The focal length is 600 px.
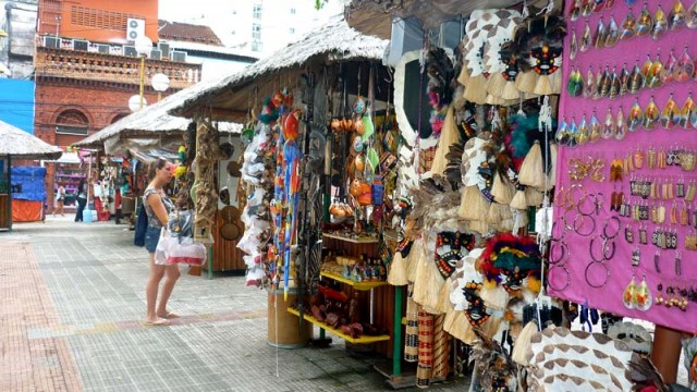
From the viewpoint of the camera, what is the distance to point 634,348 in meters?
2.50

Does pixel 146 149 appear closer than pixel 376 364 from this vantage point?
No

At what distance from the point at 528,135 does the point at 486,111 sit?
1.27ft

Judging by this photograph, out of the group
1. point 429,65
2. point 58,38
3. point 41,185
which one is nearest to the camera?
point 429,65

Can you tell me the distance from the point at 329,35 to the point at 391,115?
874 mm

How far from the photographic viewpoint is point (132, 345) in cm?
543

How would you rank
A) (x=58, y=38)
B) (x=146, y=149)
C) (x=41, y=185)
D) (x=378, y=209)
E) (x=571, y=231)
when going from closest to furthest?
(x=571, y=231), (x=378, y=209), (x=146, y=149), (x=41, y=185), (x=58, y=38)

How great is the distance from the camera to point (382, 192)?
14.5 ft

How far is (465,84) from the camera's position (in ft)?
9.22

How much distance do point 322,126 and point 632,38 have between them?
2.82 meters

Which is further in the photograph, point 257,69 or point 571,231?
point 257,69

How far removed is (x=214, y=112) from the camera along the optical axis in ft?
23.3

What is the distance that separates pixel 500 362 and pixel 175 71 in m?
24.9

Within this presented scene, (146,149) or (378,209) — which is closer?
(378,209)

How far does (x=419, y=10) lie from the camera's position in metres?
2.87

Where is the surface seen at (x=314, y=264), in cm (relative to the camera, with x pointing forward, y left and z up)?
(499, 29, -57)

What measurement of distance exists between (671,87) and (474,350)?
59.6 inches

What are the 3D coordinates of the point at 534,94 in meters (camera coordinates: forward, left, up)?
(2.52, -0.79, 0.43)

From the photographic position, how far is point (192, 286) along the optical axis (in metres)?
8.36

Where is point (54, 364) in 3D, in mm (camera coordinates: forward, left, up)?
(4879, 2401, -1377)

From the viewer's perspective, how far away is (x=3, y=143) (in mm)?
14984

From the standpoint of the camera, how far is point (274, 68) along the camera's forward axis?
15.7ft

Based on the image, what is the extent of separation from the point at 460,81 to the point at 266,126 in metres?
2.80
